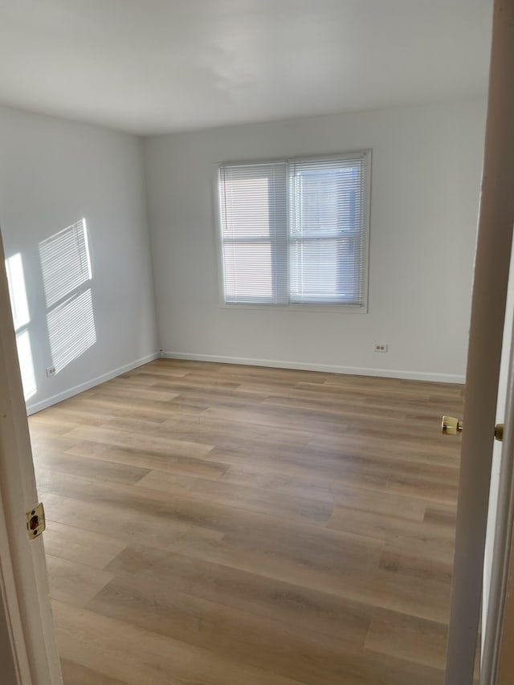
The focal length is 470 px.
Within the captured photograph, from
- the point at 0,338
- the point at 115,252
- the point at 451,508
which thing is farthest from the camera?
the point at 115,252

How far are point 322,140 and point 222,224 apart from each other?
1385mm

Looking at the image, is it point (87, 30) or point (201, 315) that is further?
point (201, 315)

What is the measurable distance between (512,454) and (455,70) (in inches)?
137

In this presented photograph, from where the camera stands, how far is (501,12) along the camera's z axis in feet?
2.70

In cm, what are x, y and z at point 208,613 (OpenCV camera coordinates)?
(-20, 110, 192)

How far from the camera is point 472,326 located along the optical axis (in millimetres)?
943

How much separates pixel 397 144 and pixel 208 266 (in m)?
2.36

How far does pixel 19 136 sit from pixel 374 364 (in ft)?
12.7

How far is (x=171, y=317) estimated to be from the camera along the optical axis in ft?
19.1

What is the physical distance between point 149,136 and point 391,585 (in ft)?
16.6

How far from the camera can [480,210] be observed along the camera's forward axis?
90 centimetres

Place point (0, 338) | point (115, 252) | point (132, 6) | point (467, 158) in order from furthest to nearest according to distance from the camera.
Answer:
point (115, 252) > point (467, 158) > point (132, 6) > point (0, 338)

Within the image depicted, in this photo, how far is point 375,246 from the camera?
4.69m

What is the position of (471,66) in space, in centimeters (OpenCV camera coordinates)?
(146, -188, 322)

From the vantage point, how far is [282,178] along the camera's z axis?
16.1 feet

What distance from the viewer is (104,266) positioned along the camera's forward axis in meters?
4.97

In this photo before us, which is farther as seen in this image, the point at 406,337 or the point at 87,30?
the point at 406,337

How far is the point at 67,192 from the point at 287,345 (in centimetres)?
270

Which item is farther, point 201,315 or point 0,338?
point 201,315

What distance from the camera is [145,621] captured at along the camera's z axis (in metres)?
1.89

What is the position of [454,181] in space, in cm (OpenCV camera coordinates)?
(180, -146, 431)

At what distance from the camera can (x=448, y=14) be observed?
2381mm
